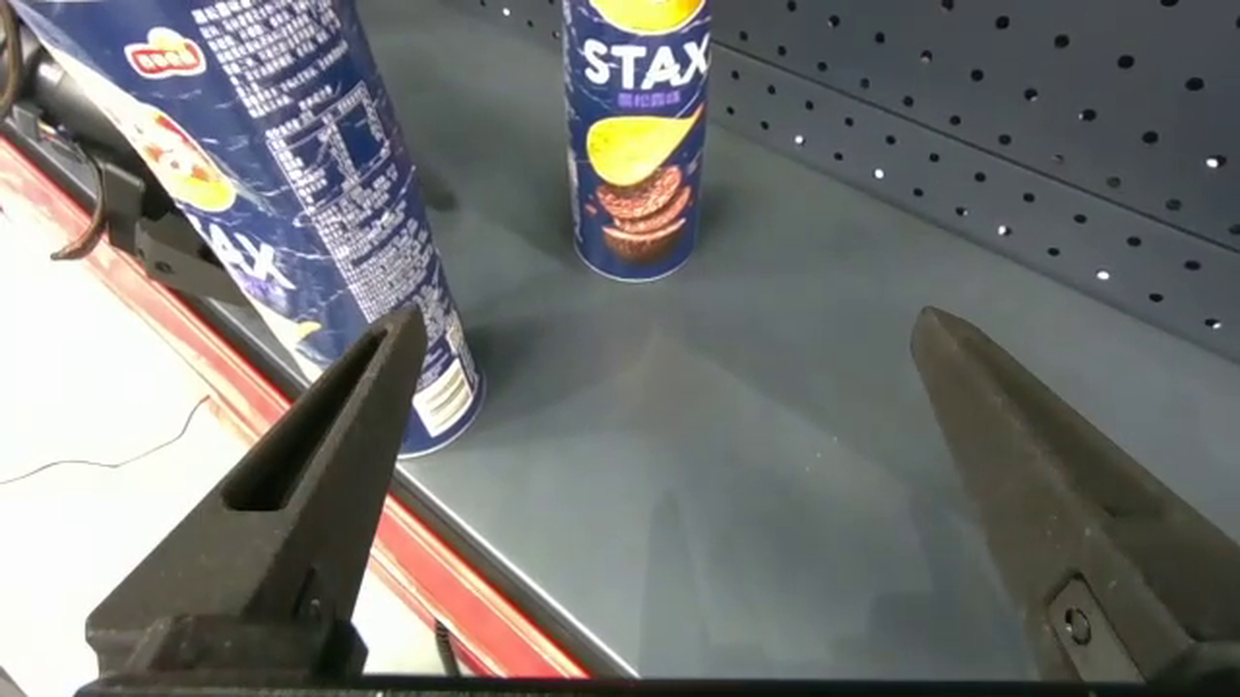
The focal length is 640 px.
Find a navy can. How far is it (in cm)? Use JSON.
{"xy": [634, 39], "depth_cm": 21.2}
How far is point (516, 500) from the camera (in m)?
0.258
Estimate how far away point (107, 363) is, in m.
1.316
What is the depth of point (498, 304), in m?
0.323
